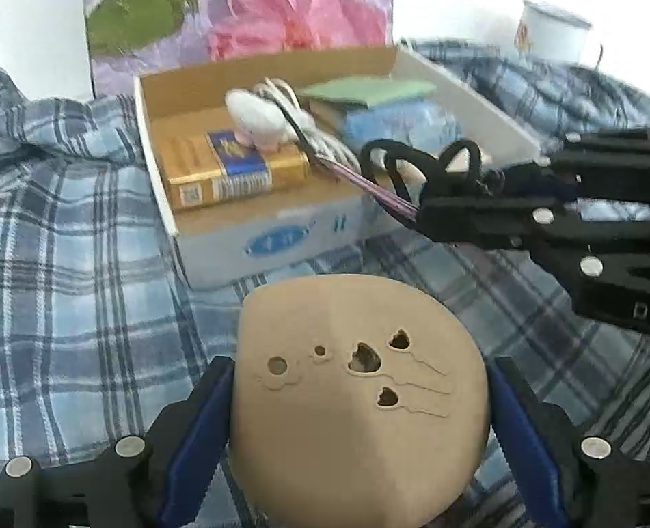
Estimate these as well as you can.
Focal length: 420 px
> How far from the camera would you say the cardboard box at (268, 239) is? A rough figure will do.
8 inches from the camera.
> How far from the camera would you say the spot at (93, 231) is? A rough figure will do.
9 inches from the camera.
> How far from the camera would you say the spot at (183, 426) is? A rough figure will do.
3 inches from the camera.
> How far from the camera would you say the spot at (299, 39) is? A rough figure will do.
14 inches from the camera.
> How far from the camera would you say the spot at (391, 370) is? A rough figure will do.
4 inches from the camera.
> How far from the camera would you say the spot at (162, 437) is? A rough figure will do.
3 inches from the camera.
